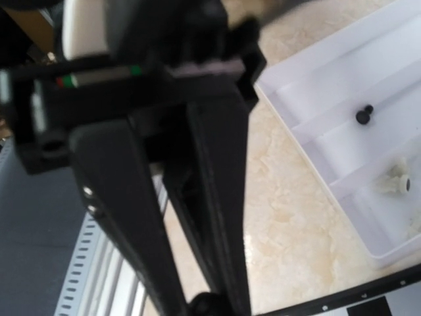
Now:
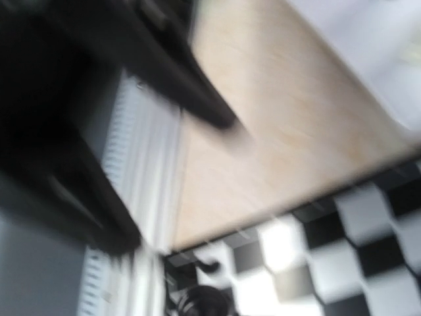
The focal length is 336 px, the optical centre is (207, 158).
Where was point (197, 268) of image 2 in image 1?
out of view
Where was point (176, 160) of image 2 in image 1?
hidden
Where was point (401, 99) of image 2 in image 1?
[372, 227]
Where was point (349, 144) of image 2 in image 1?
[321, 263]
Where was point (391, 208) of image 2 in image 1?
out of view
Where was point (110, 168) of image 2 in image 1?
[82, 241]
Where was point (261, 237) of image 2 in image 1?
out of view
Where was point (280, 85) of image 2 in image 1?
[262, 194]
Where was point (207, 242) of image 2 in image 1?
out of view
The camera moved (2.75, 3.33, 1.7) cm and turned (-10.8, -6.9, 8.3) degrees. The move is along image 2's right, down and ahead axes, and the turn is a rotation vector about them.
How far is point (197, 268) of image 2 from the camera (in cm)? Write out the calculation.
Match in image 1: out of view, so can't triangulate
Estimated depth ~ 28.3 cm
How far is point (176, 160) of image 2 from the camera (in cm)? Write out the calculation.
Match in image 1: hidden, so can't triangulate
Estimated depth ~ 37.0 cm
